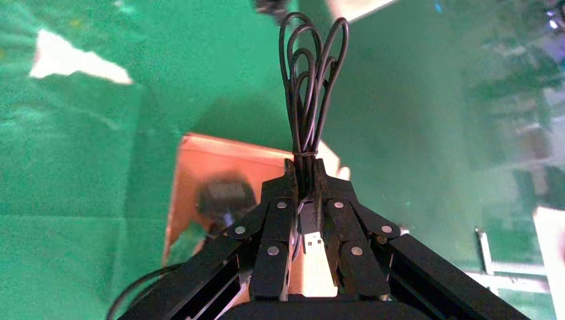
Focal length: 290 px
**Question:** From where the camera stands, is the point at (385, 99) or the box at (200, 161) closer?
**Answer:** the box at (200, 161)

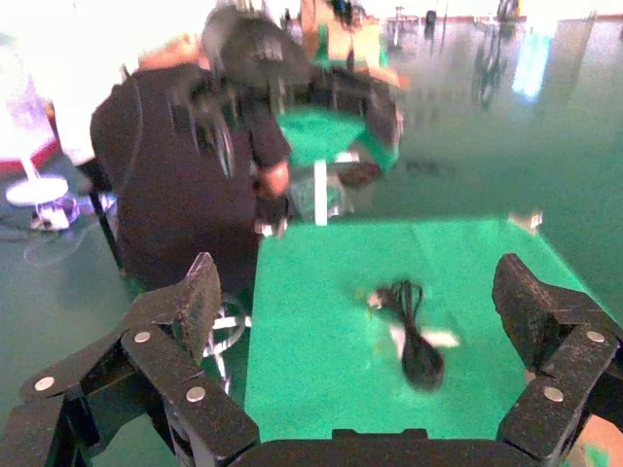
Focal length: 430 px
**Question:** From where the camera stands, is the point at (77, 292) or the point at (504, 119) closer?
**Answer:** the point at (77, 292)

